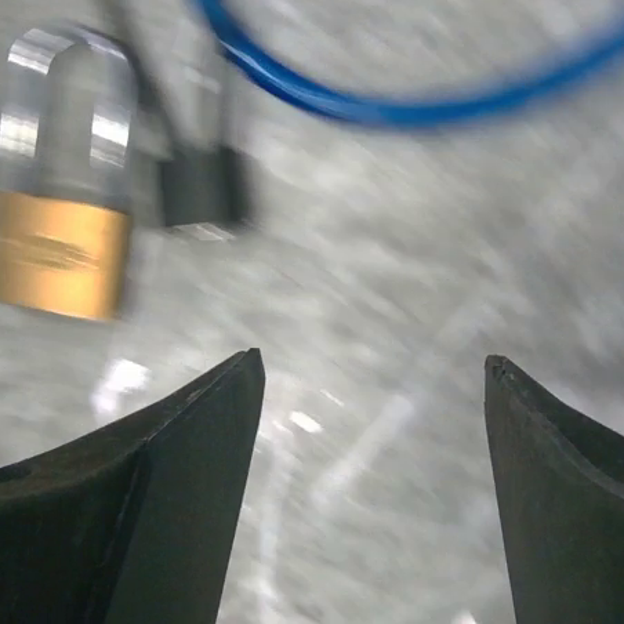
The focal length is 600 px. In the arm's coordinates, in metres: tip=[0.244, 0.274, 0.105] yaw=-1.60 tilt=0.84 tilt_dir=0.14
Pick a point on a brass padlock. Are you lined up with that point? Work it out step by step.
Brass padlock: pixel (57, 238)
Where the gripper would land if lowered straight down: (418, 328)
Error right in the image ≈ -0.143 m
Error up in the image ≈ 0.036 m
Image right, in the arm's axes = (cos(yaw), sin(yaw)) = (cos(-1.60), sin(-1.60)) = (-0.029, -1.000)
Image up, in the arm's axes = (-sin(yaw), cos(yaw)) = (1.000, -0.029)
Move = error right · image right + error up · image up = -0.143 · (-0.029, -1.000) + 0.036 · (1.000, -0.029) = (0.040, 0.142) m
Target = tip + move = (0.244, 0.274) + (0.040, 0.142) = (0.284, 0.416) m
Length of the move = √(0.040² + 0.142²) = 0.148 m
Lined up (within 0.02 m)? 0.148 ≥ 0.02, so no
